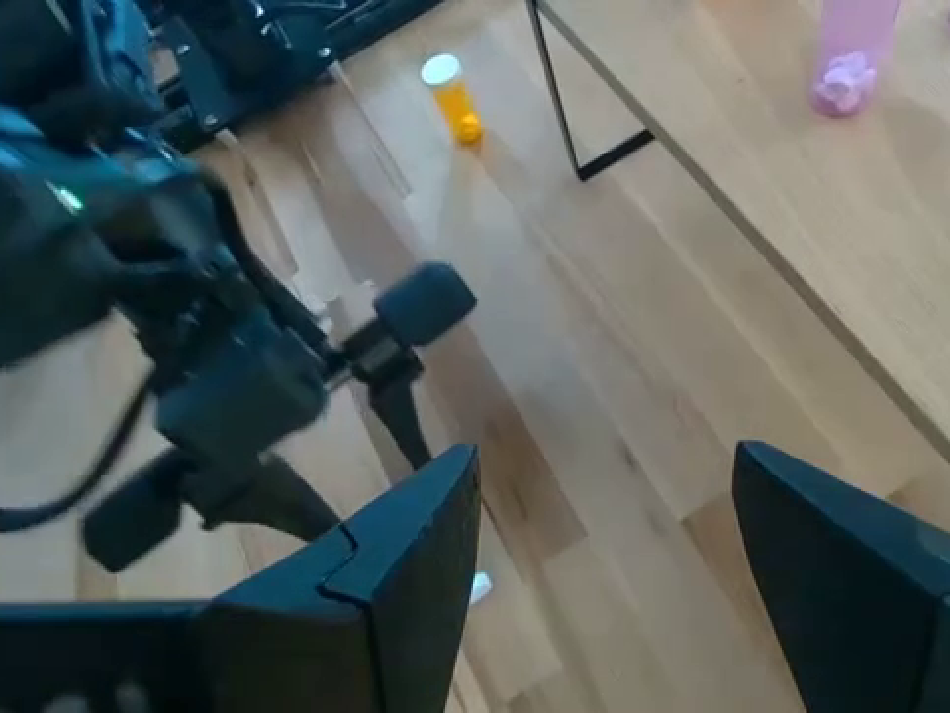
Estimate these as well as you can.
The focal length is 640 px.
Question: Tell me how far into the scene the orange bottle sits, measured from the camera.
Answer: 42.7cm

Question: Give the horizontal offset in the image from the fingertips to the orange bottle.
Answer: 9.0cm to the left

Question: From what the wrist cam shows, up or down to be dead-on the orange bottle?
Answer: up

